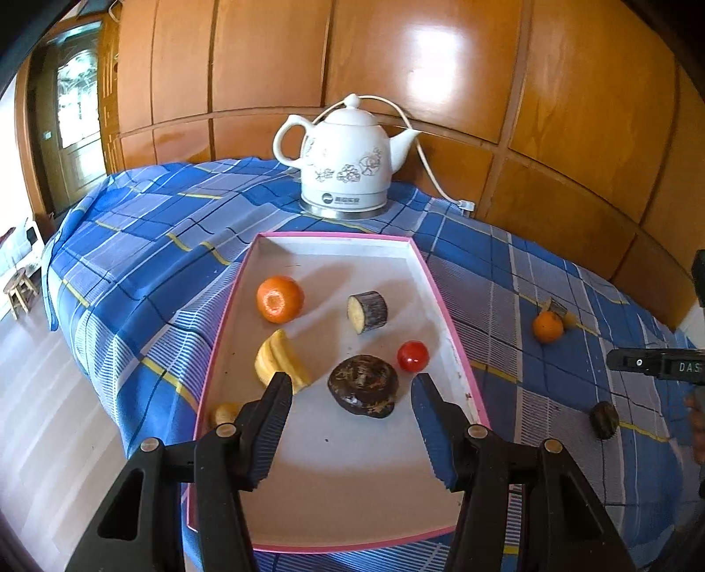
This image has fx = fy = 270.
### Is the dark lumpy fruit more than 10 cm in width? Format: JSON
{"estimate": false}

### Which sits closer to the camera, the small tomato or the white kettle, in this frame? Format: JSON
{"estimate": "small tomato"}

